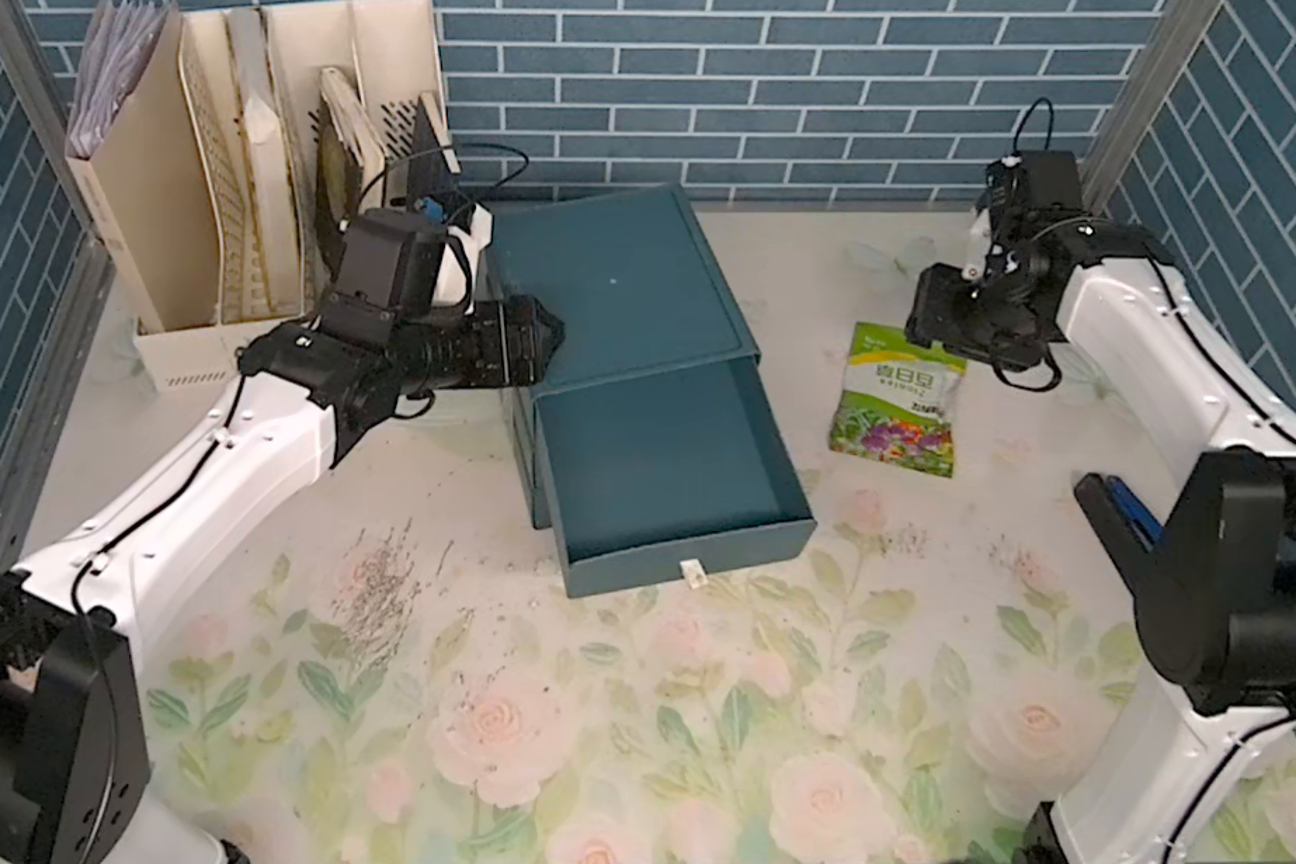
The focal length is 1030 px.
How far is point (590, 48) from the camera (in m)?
1.107
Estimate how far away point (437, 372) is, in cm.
72.1
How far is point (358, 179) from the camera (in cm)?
100.7
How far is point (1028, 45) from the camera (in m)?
1.103
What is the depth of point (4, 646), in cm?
46.1
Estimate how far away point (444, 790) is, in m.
0.824
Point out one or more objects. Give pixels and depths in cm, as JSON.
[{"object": "purple folder stack", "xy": [124, 35], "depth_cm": 95.6}, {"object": "dark striped notebook", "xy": [406, 125], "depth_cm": 117.5}, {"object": "white file organizer", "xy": [208, 174], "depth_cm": 104.1}]
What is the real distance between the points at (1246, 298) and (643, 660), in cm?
67.1
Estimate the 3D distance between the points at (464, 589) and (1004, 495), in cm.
52.4
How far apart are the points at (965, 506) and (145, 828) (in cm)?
75.7
